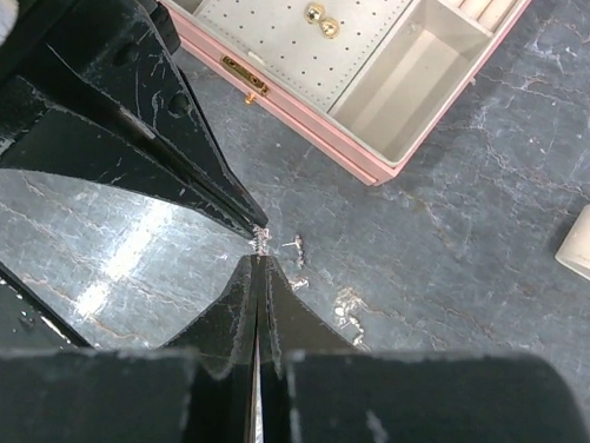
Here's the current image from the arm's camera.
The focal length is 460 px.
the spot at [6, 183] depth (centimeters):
36.4
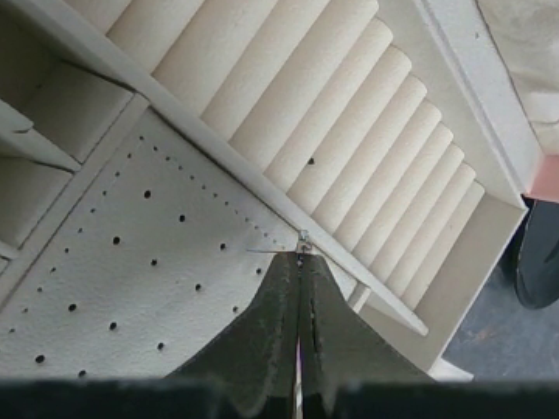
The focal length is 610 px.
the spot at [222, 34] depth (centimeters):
13.8
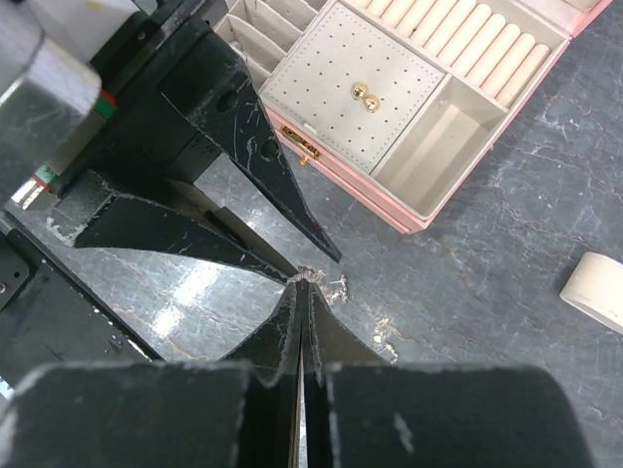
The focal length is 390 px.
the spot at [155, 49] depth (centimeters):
10.6
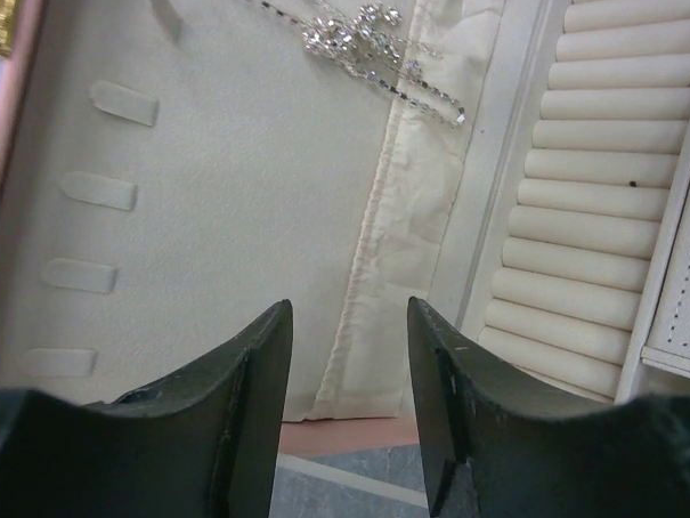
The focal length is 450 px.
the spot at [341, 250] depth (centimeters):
17.5
